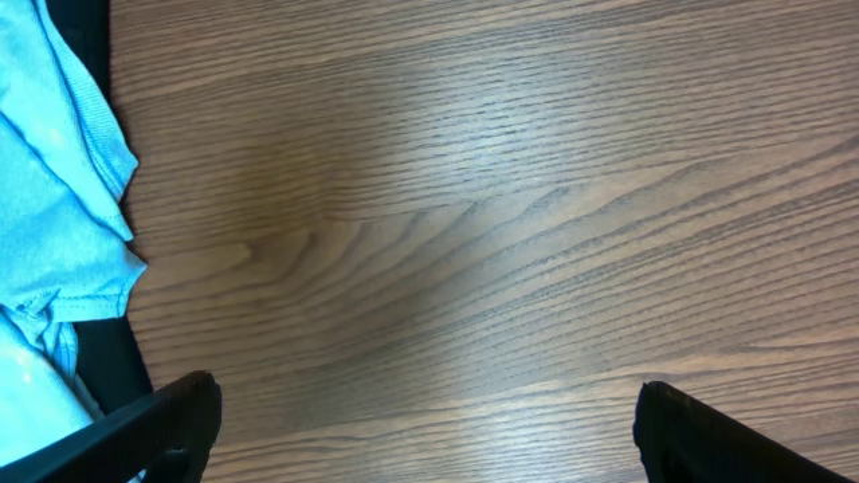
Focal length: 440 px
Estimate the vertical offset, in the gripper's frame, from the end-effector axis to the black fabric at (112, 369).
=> down 10.5 centimetres
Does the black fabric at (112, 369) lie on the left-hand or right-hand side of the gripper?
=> left
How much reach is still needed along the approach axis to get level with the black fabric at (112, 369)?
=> 12.1 centimetres
